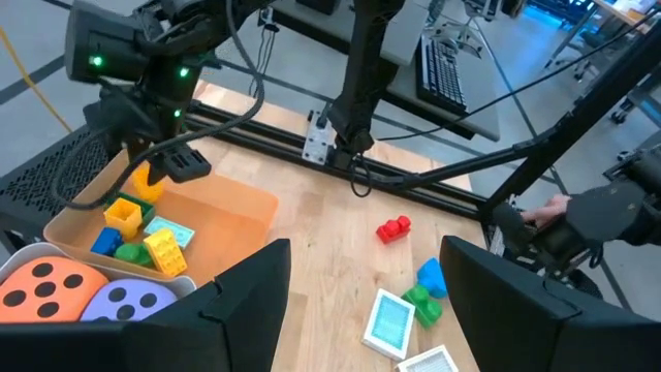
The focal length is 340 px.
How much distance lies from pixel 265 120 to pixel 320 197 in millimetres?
241

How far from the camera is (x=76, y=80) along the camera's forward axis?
0.329 m

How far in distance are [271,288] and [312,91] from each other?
101.47 inches

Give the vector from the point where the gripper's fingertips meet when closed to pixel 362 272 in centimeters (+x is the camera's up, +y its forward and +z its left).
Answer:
(-12.4, 47.1, -4.0)

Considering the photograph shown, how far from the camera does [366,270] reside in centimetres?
58.5

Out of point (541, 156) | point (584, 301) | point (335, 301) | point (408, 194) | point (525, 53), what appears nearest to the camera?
point (584, 301)

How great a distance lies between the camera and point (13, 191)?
2.472 feet

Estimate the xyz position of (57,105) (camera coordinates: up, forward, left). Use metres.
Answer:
(0.421, 1.666, 1.389)

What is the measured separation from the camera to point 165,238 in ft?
1.461

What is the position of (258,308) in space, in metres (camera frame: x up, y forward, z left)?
(-0.027, 0.075, 0.017)

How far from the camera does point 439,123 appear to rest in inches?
37.75

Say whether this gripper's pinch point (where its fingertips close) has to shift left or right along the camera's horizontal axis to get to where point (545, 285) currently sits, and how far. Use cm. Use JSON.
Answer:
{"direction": "right", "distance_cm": 3.5}

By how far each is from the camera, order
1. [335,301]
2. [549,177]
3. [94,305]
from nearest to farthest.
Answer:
[94,305] < [335,301] < [549,177]

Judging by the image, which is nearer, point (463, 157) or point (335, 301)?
point (335, 301)

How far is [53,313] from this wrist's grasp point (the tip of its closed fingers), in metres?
0.378

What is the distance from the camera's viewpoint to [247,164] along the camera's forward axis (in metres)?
0.663

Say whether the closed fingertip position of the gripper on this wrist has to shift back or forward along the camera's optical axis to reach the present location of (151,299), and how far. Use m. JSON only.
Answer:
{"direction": "forward", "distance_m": 0.256}

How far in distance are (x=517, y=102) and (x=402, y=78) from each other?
3166mm

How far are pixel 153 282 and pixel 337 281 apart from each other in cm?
27.7

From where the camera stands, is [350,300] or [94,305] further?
[350,300]

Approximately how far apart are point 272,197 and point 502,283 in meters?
0.490

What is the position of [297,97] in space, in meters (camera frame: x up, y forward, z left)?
(0.661, 2.411, 0.253)

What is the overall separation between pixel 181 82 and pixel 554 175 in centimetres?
326.7

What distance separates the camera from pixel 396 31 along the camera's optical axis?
1029mm

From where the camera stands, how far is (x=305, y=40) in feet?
10.141

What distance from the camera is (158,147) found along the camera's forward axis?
1.338ft
